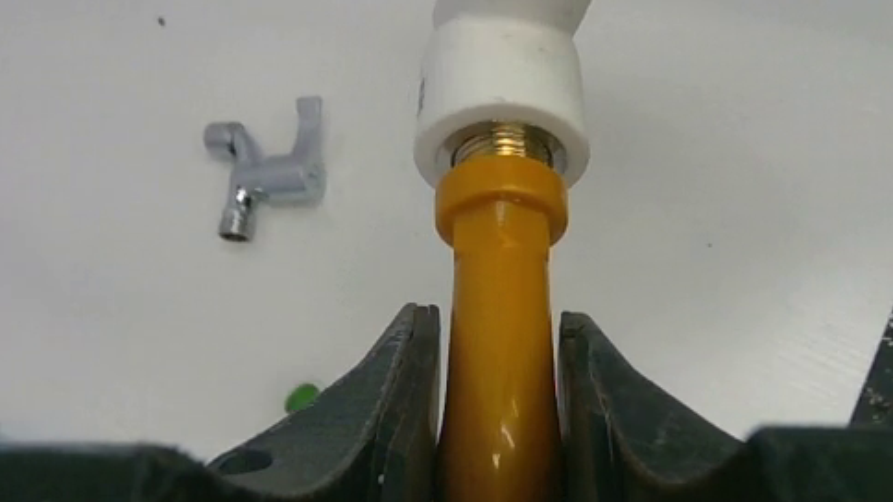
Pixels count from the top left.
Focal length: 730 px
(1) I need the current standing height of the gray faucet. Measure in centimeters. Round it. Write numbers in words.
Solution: Three centimetres.
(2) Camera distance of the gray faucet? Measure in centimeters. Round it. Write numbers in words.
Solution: Forty-two centimetres.
